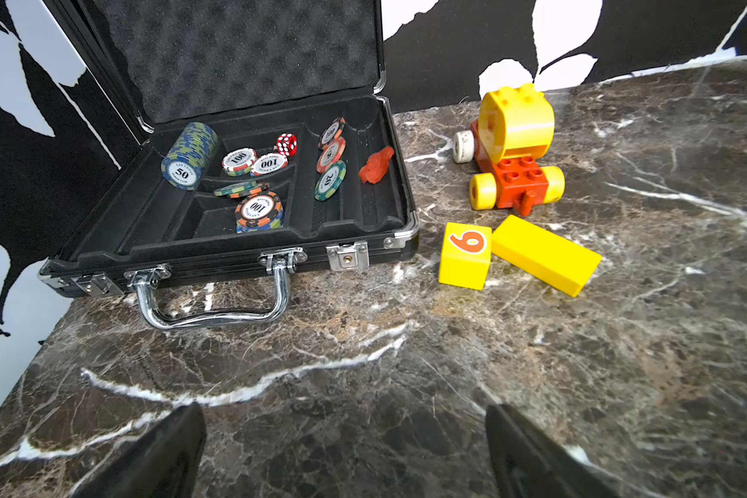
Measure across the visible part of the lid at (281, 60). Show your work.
Physical size ~ 29.5 cm
Edges: (112, 60), (383, 60)
Apparent size = 383 - 112 = 271 px
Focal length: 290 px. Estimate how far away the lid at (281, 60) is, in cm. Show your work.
Distance = focal length * physical size / apparent size = 290 * 29.5 / 271 = 31.6 cm
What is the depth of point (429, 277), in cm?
20.5
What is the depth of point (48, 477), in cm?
16.1
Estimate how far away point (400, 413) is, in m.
0.154
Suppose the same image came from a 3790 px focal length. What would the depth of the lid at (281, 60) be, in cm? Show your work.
Distance = focal length * physical size / apparent size = 3790 * 29.5 / 271 = 412.6 cm
